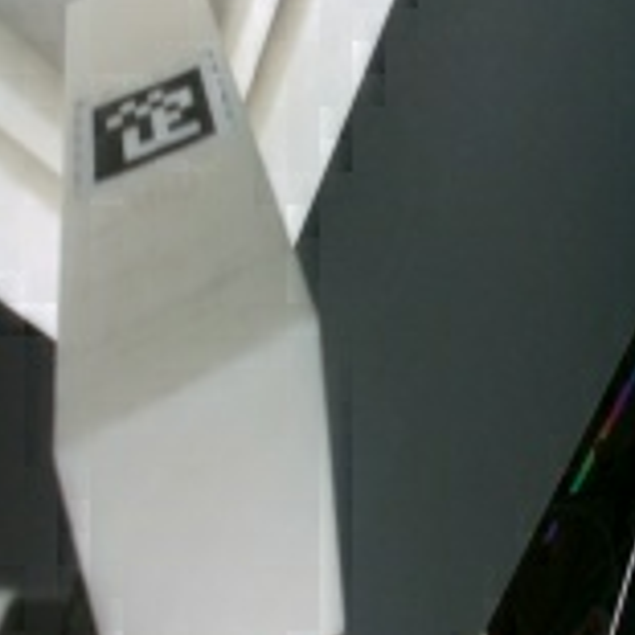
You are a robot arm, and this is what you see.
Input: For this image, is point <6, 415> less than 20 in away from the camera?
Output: yes
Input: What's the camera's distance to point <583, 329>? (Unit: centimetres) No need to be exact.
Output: 28
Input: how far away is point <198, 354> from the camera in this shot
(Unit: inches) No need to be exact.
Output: 3
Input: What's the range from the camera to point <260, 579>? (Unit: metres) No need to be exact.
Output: 0.09
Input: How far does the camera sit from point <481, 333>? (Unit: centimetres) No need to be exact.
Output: 26
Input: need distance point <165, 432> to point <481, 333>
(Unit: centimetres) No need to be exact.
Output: 21
